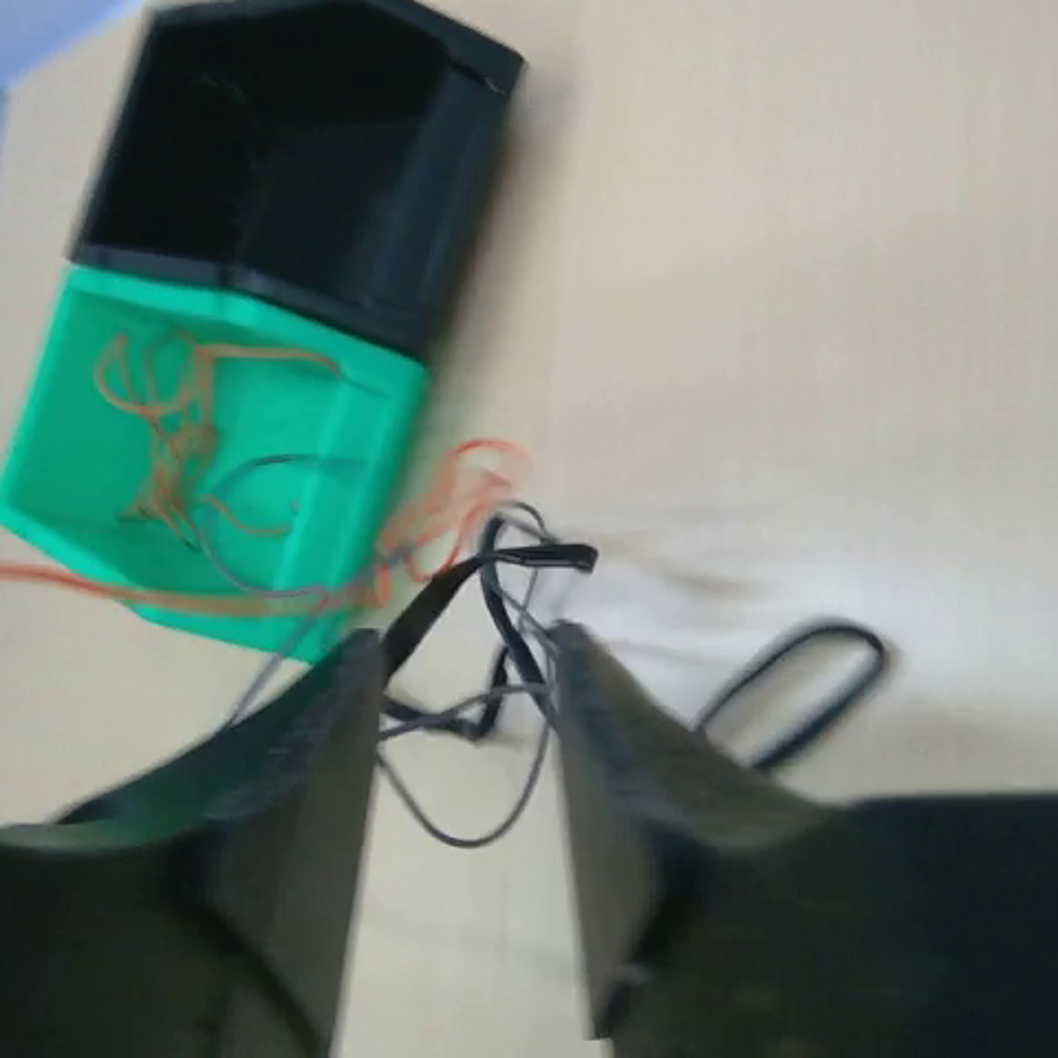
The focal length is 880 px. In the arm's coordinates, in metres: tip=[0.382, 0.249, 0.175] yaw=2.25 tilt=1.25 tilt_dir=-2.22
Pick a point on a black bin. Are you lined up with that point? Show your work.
Black bin: pixel (300, 159)
Going straight down, the gripper lands at: (760, 711)
Error right in the image ≈ -0.193 m
Error up in the image ≈ 0.277 m
Image right, in the arm's axes = (cos(yaw), sin(yaw)) = (cos(2.25), sin(2.25)) = (-0.628, 0.778)
Image up, in the arm's axes = (-sin(yaw), cos(yaw)) = (-0.778, -0.628)
Move = error right × image right + error up × image up = -0.193 × (-0.628, 0.778) + 0.277 × (-0.778, -0.628) = (-0.094, -0.324) m
New position = tip + move = (0.382, 0.249) + (-0.094, -0.324) = (0.288, -0.075) m
Length of the move = √((-0.094)² + (-0.324)²) = 0.337 m
Lined up (within 0.02 m)? 0.337 ≥ 0.02, so no
